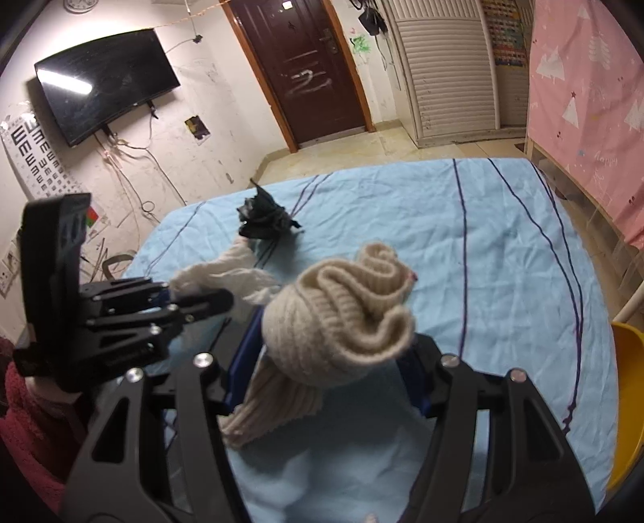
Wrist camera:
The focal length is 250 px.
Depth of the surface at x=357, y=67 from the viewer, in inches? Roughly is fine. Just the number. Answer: 71
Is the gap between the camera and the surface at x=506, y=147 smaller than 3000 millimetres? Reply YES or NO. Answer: YES
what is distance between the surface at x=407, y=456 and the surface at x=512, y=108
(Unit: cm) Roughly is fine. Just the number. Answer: 238
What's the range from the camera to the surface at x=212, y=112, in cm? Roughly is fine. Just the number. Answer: 167
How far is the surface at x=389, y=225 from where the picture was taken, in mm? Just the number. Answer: 200
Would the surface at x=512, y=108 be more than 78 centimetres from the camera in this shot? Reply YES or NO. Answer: YES
